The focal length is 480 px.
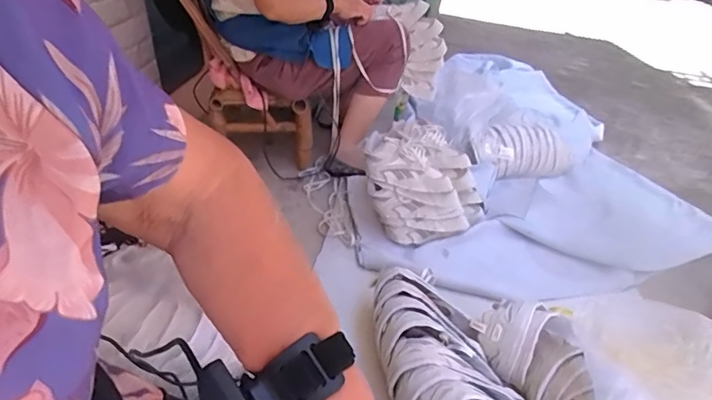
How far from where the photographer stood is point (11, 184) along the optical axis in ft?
0.631

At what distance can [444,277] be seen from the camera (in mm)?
1152

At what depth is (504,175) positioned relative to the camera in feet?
4.850

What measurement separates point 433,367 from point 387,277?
224 mm

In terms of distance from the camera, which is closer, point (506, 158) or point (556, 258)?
point (556, 258)

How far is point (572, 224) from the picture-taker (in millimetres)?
1387

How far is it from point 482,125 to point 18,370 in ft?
4.866

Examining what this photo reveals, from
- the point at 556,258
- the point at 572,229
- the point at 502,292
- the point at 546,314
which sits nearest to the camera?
the point at 546,314

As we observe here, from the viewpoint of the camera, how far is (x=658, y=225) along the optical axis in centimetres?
142.1

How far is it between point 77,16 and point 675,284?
4.765 ft

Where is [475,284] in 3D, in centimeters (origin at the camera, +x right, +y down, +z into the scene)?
(27.8, 19.8, 112.7)

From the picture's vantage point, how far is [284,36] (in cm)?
124.5

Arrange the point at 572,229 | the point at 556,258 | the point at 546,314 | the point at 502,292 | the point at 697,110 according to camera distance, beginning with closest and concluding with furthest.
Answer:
the point at 546,314, the point at 502,292, the point at 556,258, the point at 572,229, the point at 697,110

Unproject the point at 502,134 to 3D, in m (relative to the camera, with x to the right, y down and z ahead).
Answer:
(0.462, -0.207, 1.528)

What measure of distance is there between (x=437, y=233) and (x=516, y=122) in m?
0.541

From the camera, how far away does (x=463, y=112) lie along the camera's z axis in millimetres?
1561

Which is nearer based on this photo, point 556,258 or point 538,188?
point 556,258

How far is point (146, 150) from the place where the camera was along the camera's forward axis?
0.252 m

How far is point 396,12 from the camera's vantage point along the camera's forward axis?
1.390 m

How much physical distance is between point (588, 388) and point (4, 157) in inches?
32.29

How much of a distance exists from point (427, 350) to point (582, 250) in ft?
2.274

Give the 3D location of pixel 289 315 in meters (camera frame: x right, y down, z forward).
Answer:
(-0.040, 0.070, 0.290)

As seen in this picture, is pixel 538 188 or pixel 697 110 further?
pixel 697 110
